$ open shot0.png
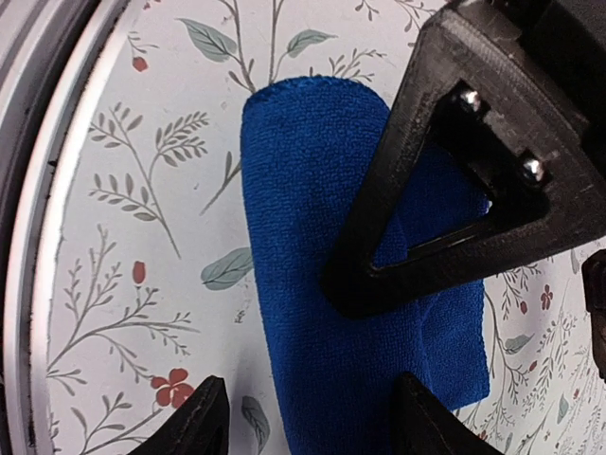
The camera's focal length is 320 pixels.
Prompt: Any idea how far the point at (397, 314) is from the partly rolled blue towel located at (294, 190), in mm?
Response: about 46 mm

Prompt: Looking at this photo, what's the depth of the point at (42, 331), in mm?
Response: about 97 mm

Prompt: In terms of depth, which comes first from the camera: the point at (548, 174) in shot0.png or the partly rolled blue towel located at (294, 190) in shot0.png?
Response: the point at (548, 174) in shot0.png

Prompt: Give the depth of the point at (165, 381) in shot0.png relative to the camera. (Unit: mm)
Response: about 111 mm

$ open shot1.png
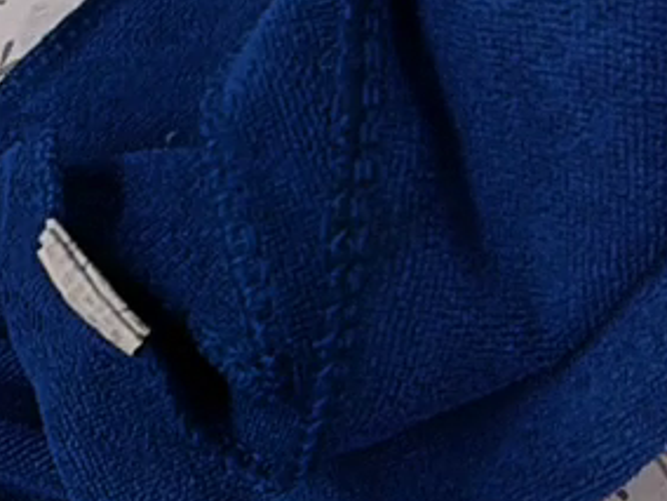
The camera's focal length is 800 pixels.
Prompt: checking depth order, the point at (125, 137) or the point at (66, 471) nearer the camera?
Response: the point at (66, 471)

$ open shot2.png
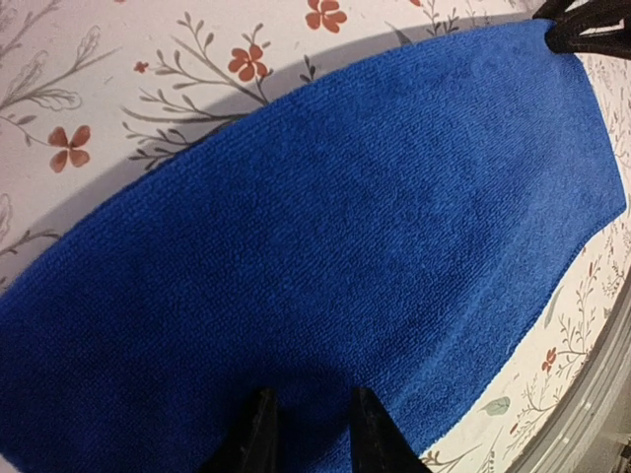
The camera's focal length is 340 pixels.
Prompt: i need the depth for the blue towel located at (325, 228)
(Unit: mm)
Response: about 96 mm

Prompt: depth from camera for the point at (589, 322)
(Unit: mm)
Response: about 195 mm

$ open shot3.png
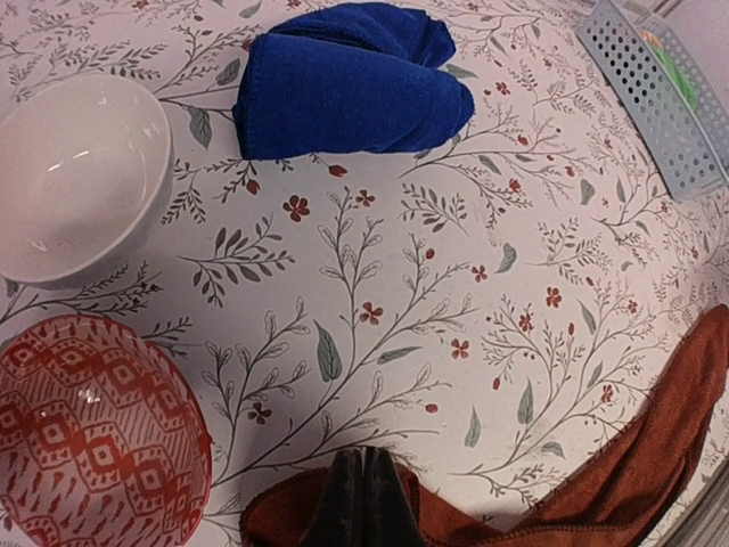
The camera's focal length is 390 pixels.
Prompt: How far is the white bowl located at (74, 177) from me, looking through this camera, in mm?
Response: about 183 mm

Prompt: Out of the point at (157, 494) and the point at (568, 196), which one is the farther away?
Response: the point at (568, 196)

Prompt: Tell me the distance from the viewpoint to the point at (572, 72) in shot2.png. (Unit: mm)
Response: about 161 mm

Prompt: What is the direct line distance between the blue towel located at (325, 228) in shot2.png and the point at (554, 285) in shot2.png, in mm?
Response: about 146 mm

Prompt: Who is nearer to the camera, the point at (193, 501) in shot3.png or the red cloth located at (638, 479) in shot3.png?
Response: the point at (193, 501) in shot3.png

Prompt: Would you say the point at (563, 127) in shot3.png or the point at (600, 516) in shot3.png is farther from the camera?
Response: the point at (563, 127) in shot3.png

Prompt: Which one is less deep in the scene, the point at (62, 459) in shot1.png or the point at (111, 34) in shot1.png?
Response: the point at (62, 459) in shot1.png

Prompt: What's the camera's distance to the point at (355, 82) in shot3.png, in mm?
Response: about 201 mm

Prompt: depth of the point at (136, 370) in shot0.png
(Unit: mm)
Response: about 108 mm

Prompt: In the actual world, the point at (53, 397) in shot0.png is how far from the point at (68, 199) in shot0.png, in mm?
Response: about 86 mm

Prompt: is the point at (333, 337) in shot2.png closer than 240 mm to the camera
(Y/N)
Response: Y

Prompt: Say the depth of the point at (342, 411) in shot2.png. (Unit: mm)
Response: about 99 mm

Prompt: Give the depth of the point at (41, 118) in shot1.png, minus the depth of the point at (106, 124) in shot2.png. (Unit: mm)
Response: 87 mm

